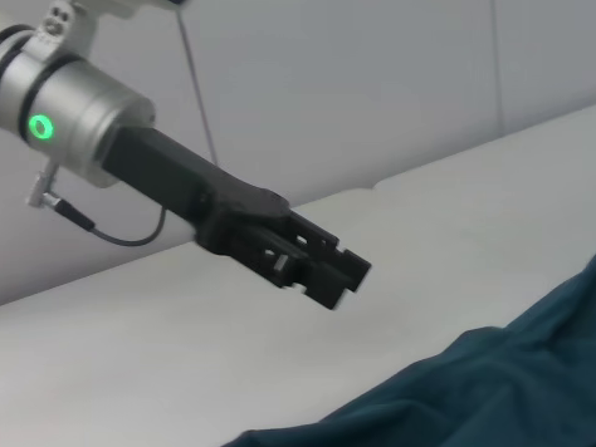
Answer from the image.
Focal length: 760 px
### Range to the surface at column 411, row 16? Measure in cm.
It's roughly 89.7 cm from the lens.

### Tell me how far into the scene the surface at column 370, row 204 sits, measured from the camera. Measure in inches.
Maybe 34.0 in.

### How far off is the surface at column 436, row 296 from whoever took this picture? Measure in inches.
The camera is 25.0 in from the surface at column 436, row 296.

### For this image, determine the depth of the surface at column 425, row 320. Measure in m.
The depth is 0.602 m.

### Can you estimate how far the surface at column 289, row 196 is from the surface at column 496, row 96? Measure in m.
About 0.301 m, straight-line.

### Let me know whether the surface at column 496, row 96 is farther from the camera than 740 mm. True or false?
true

